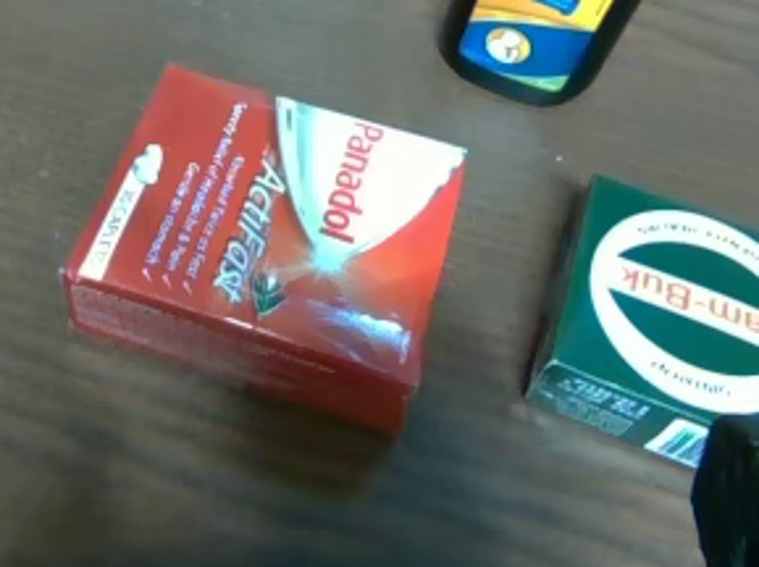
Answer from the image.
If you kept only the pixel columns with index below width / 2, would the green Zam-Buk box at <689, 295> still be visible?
no
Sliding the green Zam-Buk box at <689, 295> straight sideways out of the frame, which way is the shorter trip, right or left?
right
